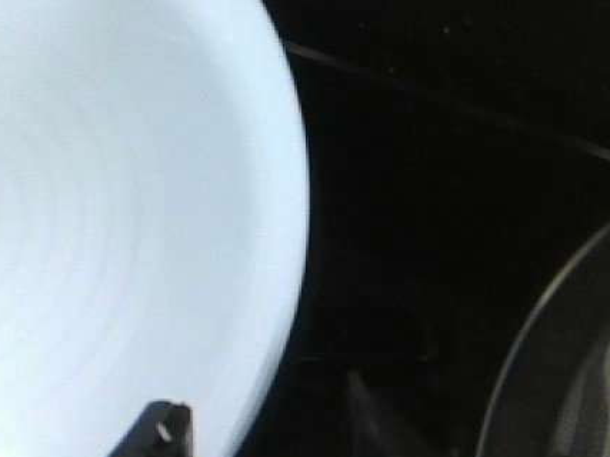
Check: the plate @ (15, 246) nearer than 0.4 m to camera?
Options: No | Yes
Yes
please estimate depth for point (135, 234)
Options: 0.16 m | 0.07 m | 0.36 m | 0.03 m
0.16 m
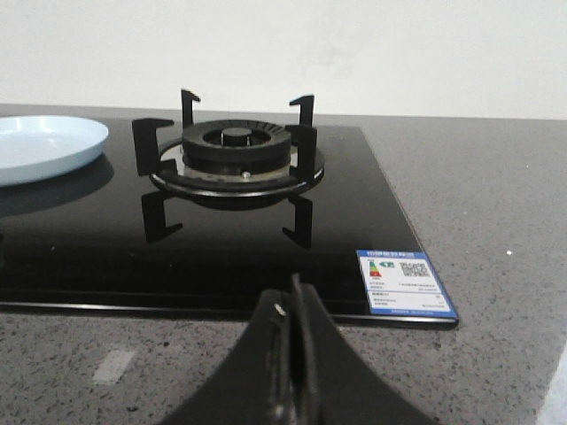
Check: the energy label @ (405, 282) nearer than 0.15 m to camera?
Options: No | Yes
No
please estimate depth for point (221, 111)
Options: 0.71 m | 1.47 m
0.71 m
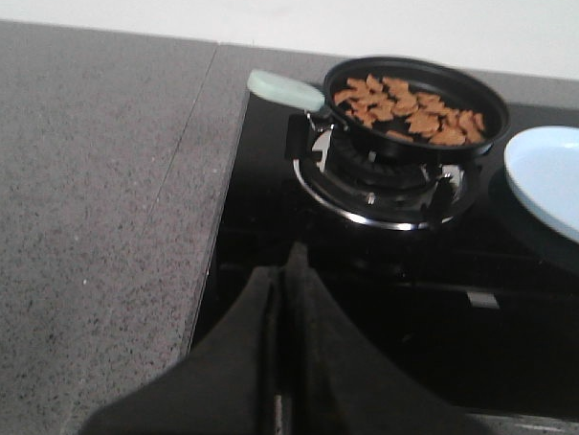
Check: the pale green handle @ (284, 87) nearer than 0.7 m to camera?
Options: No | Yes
Yes
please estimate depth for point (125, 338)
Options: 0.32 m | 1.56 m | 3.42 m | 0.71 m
0.32 m
